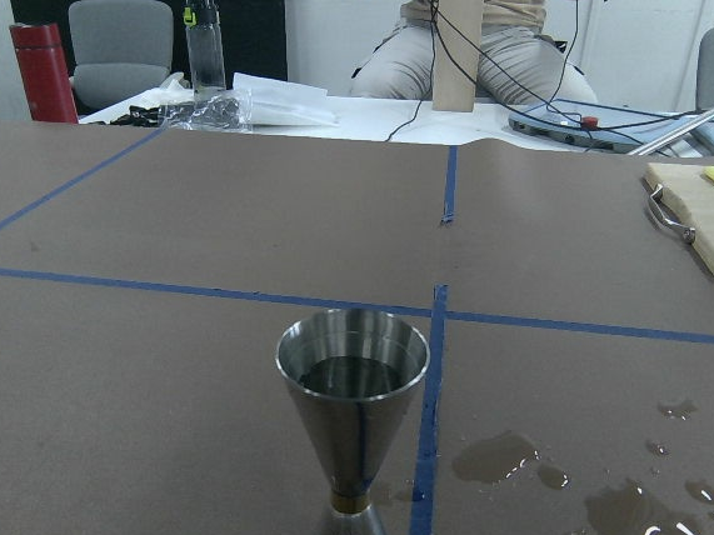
The spot at pixel (363, 129) has a depth from the camera of 1191 mm.
Measured from the camera, the spot at pixel (615, 411) is 321 mm away.
Between the spot at pixel (640, 505) and the spot at pixel (480, 273), the one more in the foreground is the spot at pixel (640, 505).
The estimated depth of the spot at pixel (675, 39) from the camera is 2372 mm.
The spot at pixel (438, 98) lies at roughly 1310 mm from the camera.
